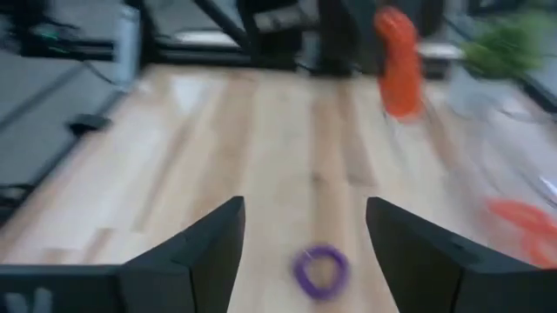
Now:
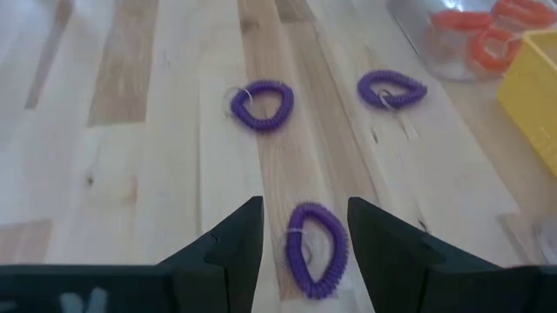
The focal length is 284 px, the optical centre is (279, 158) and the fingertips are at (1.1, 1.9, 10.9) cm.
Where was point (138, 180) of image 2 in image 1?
out of view
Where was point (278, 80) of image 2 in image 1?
[338, 248]
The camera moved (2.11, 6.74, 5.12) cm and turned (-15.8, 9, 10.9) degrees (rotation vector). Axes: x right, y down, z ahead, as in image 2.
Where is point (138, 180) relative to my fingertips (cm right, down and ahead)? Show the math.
Match in image 1: out of view, so can't triangulate
Estimated depth ~ 19.6 cm
Right of the camera = (x - centre x) * depth / focal length = (138 - 279) * 19.6 / 284 = -9.7 cm
Down from the camera = (y - centre y) * depth / focal length = (180 - 158) * 19.6 / 284 = 1.5 cm
From the fingertips = (right, down, depth) - fingertips = (-9.7, 1.5, 19.6) - (1.1, 1.9, 10.9) = (-10.8, -0.4, 8.7) cm
Between the fingers? no
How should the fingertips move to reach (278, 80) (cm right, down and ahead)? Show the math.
Match in image 1: (338, 248)
Lens distortion: small
With the camera's turn undone = (338, 248) rotated by (15.8, -9, -10.9) degrees = (299, 158)
Shift in y = 158 - 80 = 78 px
Pixels from centre = 158 - 158 = 0 px
Depth = (focal length * move down - pixels from centre * move ahead) / shift = (284 * 6.74 - 0 * 5.12) / 78 = (1914.16 - 0) / 78 = 1914.16 / 78 = 24.5 cm
Right of the camera = (x - centre x) * depth / focal length = (278 - 279) * 24.5 / 284 = -0.1 cm
Down from the camera = (y - centre y) * depth / focal length = (80 - 158) * 24.5 / 284 = -6.7 cm
From the fingertips = (right, down, depth) - fingertips = (-0.1, -6.7, 24.5) - (1.1, 1.9, 10.9) = (-1.2, -8.6, 13.6) cm
Between the fingers? no
